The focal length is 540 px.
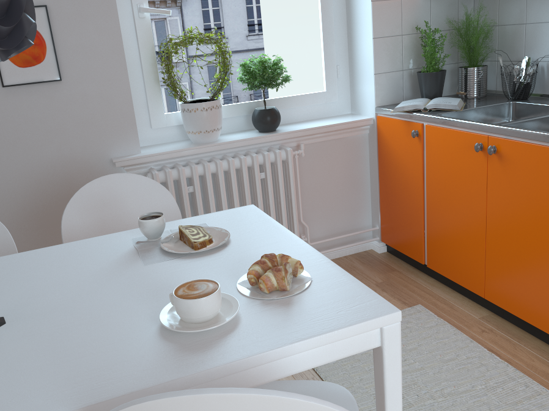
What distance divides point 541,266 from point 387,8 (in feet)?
5.07

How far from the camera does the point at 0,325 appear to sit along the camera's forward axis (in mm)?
1128

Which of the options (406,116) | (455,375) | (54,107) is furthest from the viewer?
(406,116)

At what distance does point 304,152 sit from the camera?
2983mm

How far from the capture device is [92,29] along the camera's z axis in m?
2.42

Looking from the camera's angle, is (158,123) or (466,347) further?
(158,123)

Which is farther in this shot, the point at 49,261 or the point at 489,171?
the point at 489,171

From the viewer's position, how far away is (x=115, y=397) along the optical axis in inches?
34.1

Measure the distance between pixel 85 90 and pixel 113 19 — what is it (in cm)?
35

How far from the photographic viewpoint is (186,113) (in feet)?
8.76

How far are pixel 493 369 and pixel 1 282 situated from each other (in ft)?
5.68

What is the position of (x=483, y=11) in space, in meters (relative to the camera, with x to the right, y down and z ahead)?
(1.16, -1.08, 3.01)

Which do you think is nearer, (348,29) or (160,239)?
(160,239)

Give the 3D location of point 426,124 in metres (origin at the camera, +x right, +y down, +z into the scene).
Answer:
(0.73, -0.39, 2.62)

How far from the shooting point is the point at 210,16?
9.09 feet

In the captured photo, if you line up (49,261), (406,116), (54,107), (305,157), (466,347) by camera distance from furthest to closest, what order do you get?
(305,157)
(406,116)
(54,107)
(466,347)
(49,261)

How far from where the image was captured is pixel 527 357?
2.14 metres

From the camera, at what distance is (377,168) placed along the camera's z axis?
10.1 ft

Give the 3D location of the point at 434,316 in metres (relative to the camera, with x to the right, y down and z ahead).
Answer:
(0.73, 0.50, 2.47)

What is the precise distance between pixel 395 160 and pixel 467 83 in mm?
578

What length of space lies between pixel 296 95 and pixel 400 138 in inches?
25.2

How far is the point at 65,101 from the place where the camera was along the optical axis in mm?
2456

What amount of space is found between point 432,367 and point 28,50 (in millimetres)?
2145
